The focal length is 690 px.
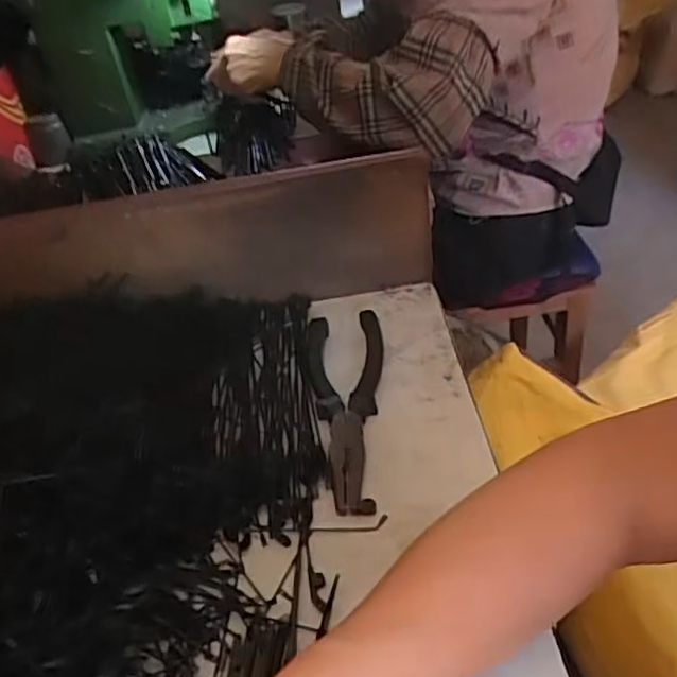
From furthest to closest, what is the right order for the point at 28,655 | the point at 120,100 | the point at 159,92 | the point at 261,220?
1. the point at 159,92
2. the point at 120,100
3. the point at 261,220
4. the point at 28,655

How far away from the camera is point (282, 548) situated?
0.398m

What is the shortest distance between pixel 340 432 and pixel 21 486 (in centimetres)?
19.3

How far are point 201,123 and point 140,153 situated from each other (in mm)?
151

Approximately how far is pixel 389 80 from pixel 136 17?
0.414 metres

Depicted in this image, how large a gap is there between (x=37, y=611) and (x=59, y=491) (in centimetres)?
7.3

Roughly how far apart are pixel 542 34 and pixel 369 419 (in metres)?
0.577

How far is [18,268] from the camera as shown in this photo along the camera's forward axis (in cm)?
55.6

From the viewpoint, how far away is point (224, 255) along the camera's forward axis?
0.569 meters

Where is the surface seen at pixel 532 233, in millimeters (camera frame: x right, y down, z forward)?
(279, -151, 988)

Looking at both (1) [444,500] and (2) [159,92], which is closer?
(1) [444,500]

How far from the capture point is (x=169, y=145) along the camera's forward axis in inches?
34.75

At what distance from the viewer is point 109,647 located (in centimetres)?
33.5

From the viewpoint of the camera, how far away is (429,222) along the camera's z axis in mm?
590

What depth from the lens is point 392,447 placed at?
0.447 m

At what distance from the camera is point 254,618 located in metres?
0.363

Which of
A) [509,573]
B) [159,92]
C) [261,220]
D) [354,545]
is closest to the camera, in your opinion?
[509,573]

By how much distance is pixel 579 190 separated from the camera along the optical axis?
99.4cm

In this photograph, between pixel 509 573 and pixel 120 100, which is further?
pixel 120 100

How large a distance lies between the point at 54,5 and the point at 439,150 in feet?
1.718

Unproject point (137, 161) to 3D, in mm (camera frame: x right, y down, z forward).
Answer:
(-248, -218, 847)

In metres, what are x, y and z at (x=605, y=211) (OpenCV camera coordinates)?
(0.403, -0.191, 1.035)

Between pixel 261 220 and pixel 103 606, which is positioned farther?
pixel 261 220
